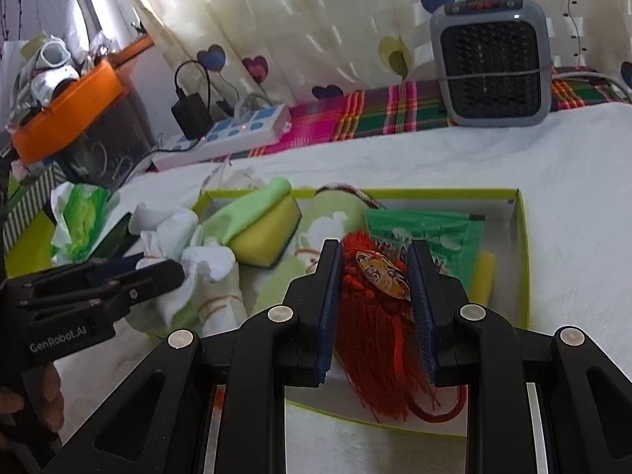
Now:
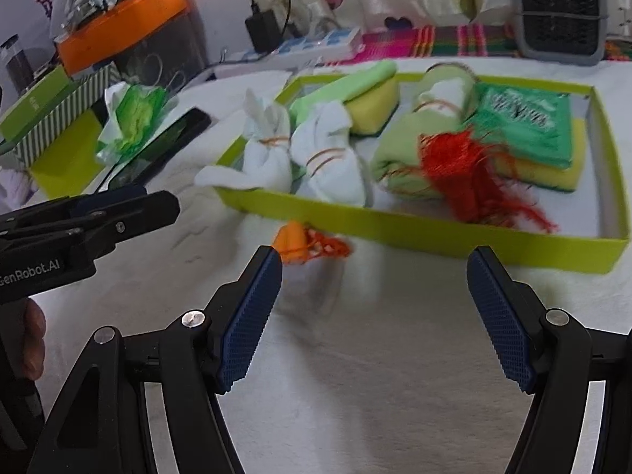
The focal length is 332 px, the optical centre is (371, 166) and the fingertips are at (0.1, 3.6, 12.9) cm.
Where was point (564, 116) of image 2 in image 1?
[470, 251]
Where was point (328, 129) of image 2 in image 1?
[211, 277]
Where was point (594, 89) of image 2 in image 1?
[518, 192]
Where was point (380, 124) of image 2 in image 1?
[275, 254]
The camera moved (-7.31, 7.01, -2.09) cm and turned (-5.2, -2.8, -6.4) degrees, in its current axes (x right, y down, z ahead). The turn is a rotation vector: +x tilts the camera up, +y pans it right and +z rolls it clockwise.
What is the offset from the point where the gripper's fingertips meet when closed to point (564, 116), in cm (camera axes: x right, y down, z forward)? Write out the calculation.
In image 1: (470, 251)
Lens distortion: too large to triangulate
Estimated depth ≈ 19.1 cm
Right of the camera ≈ 12.8 cm
Down from the camera ≈ -3.3 cm
From the fingertips = (right, down, depth) − fingertips = (12.8, -3.3, 19.1) − (0.1, 3.6, 12.9) = (12.7, -6.9, 6.2) cm
Between the fingers? no
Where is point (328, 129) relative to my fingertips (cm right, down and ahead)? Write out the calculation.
In image 1: (211, 277)
Lens distortion: too large to triangulate
Estimated depth ≈ 22.5 cm
Right of the camera = (x − centre x) × depth ÷ focal length = (328 − 371) × 22.5 ÷ 332 = -2.9 cm
Down from the camera = (y − centre y) × depth ÷ focal length = (129 − 166) × 22.5 ÷ 332 = -2.5 cm
From the fingertips = (right, down, depth) − fingertips = (-2.9, -2.5, 22.5) − (0.1, 3.6, 12.9) = (-3.0, -6.1, 9.6) cm
Between the fingers? no
